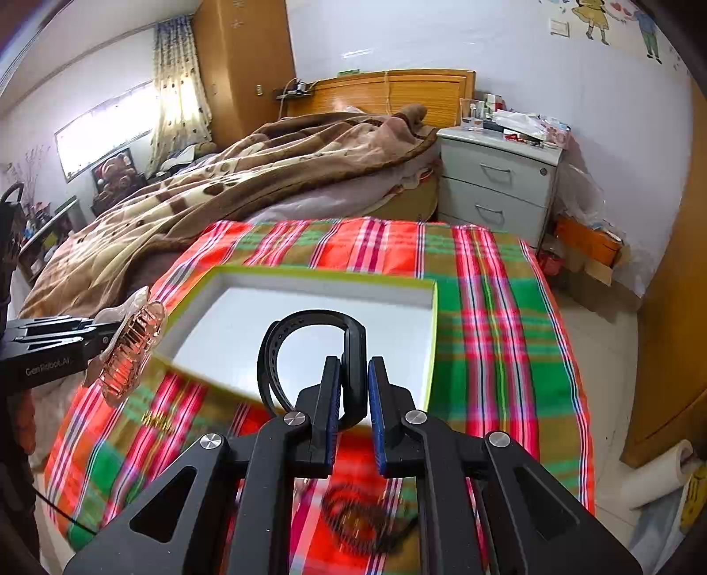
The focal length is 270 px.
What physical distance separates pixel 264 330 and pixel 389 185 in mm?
626

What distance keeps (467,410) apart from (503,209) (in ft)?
2.52

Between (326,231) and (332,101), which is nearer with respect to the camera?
(326,231)

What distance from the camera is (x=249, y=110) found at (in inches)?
61.37

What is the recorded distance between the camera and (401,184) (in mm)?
819

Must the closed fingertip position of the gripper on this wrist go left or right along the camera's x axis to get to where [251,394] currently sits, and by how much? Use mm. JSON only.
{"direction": "left", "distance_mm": 75}

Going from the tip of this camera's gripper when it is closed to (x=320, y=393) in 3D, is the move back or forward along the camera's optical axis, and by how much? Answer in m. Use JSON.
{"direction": "back", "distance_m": 0.039}

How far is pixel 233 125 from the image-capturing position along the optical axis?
166.0 centimetres

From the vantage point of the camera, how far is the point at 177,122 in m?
1.72

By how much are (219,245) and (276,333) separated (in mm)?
355

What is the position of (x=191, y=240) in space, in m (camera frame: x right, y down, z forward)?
(-0.353, -0.124, 0.518)

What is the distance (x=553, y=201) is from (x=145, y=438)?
4.097 feet

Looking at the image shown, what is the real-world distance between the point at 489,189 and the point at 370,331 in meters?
0.73

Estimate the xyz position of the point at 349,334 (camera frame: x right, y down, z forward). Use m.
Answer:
(-0.001, 0.019, 0.137)

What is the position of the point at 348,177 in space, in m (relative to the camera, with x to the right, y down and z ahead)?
(-0.008, -0.306, 0.649)

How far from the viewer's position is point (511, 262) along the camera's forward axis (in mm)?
320

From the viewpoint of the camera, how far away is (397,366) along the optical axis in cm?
23.1

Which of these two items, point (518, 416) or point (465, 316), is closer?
point (518, 416)

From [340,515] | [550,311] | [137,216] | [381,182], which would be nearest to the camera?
[340,515]

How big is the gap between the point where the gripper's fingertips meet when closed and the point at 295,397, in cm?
11.1

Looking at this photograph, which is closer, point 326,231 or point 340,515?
point 340,515

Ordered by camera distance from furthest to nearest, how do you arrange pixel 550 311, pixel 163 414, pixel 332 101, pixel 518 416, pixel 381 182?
pixel 332 101
pixel 381 182
pixel 550 311
pixel 163 414
pixel 518 416

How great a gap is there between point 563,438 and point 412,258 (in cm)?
26.8

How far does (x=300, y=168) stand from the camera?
0.66 metres

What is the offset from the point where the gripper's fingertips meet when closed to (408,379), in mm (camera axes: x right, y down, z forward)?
(47, 33, 91)

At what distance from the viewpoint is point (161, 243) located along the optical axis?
475 millimetres

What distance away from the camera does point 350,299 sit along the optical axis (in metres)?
0.30
